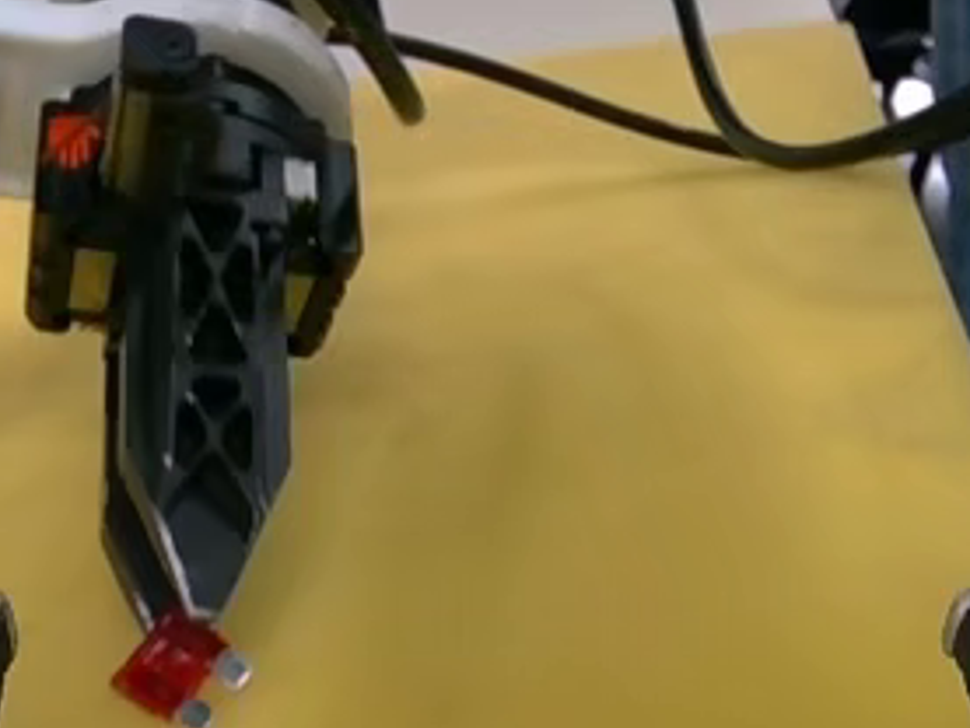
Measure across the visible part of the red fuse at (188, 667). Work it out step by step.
Physical span ≈ 1.7 cm
Edge pixels: (153, 711), (215, 635)
Span in the image = √((215 - 153)² + (711 - 635)²) = 98 px
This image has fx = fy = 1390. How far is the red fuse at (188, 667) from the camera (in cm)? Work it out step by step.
Distance from the camera = focal length · physical span / span in the image = 1390 · 1.7 / 98 = 24.1 cm
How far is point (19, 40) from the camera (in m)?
0.255
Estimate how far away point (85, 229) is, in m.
0.252
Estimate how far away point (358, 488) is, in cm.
28.2
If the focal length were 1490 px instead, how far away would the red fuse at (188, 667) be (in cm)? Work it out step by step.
Distance from the camera = focal length · physical span / span in the image = 1490 · 1.7 / 98 = 25.8 cm
